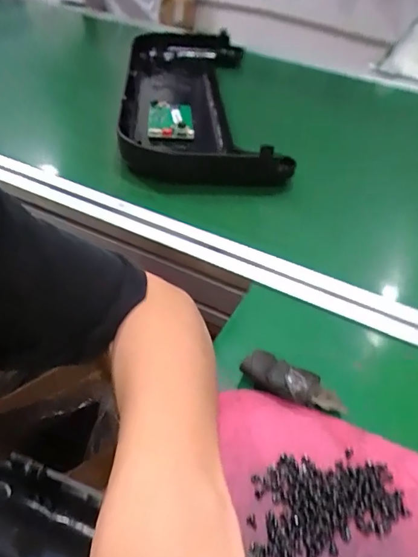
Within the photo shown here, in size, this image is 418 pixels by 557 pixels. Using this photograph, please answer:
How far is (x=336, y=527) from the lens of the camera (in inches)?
9.30

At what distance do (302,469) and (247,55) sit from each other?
822 mm

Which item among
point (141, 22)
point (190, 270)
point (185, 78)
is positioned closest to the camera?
point (190, 270)

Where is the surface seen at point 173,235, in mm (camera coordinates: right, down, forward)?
(-36, -43, 439)

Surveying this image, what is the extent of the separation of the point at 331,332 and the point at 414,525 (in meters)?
0.144

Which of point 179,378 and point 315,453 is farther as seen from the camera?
point 315,453

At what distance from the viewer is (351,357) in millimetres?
334

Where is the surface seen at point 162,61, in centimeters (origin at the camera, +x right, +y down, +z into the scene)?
(-8.9, -41.9, 84.4)

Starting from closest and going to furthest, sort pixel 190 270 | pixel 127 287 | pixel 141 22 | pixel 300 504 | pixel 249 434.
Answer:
pixel 300 504
pixel 249 434
pixel 127 287
pixel 190 270
pixel 141 22

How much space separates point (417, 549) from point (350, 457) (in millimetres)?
55

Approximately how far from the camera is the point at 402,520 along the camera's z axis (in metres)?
0.243

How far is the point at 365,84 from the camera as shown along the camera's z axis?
0.716 metres

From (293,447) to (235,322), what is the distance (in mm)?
114

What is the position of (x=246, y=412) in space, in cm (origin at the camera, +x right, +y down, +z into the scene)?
(2.4, 8.7, 28.3)

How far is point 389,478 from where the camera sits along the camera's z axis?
25.9 centimetres

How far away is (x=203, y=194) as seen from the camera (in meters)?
0.502

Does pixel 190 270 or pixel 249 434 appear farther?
pixel 190 270

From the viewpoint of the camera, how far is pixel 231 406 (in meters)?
0.285

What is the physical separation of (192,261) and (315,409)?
0.623 ft

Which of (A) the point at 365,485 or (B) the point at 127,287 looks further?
(B) the point at 127,287

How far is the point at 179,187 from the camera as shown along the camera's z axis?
508 millimetres

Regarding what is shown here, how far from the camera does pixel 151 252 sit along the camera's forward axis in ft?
1.473

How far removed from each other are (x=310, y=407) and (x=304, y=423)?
1.4 centimetres
